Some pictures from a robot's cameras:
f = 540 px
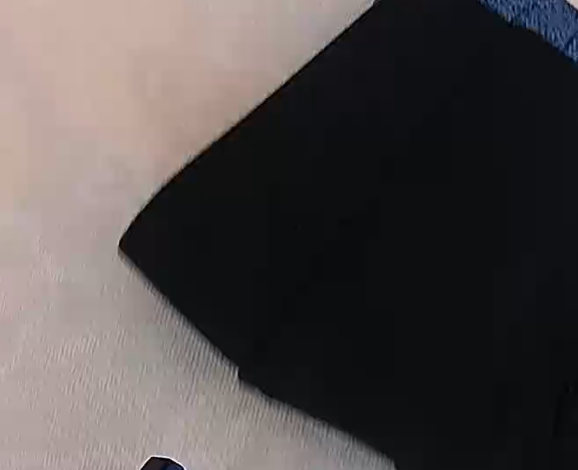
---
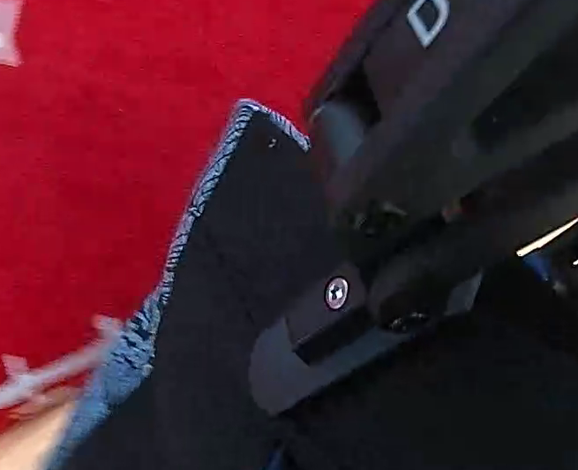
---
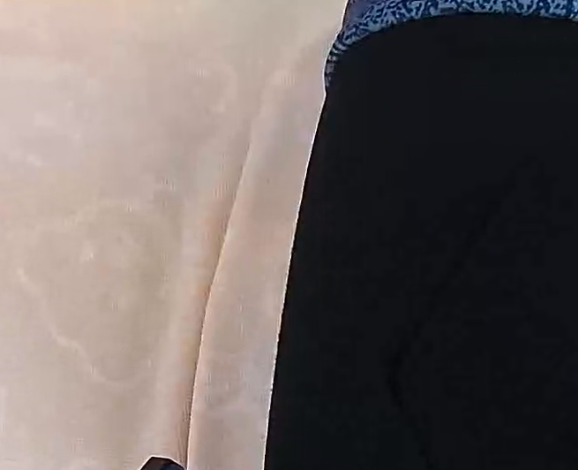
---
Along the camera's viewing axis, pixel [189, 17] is 0.217 meters out.
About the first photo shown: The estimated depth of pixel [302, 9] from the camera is 0.199 meters.
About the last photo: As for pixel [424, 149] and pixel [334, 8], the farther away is pixel [334, 8].
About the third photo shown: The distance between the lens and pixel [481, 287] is 0.102 meters.
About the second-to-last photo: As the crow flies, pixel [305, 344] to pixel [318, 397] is 0.016 meters.
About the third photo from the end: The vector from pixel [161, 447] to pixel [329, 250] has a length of 0.075 meters.
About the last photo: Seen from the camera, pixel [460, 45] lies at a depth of 0.118 meters.
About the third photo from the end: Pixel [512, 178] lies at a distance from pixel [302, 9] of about 0.104 meters.
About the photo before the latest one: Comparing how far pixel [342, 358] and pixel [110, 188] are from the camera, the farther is pixel [110, 188].
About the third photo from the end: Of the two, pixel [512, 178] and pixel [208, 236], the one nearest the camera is pixel [208, 236].
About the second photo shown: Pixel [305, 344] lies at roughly 0.101 meters from the camera.
